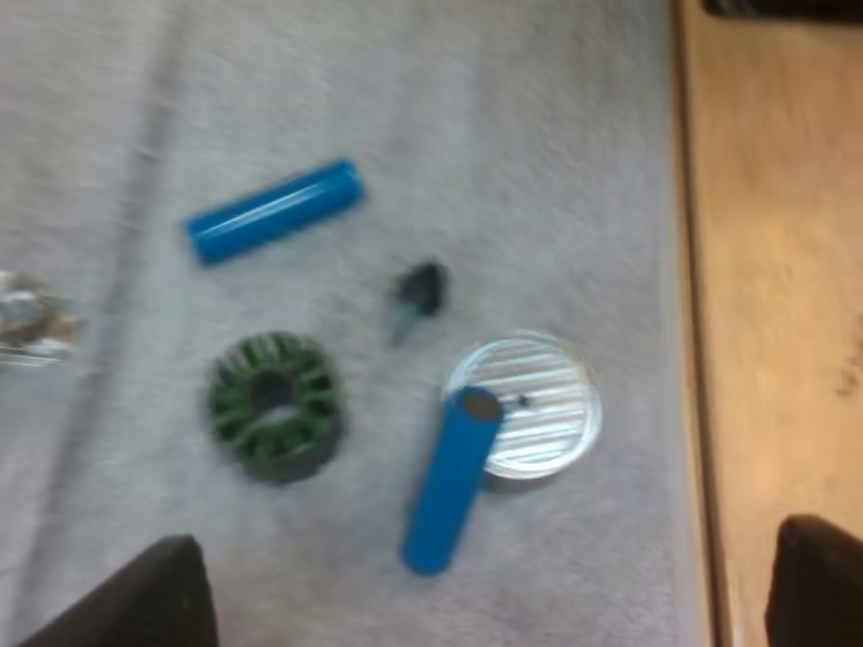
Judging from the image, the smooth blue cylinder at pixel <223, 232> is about 6.5cm long.
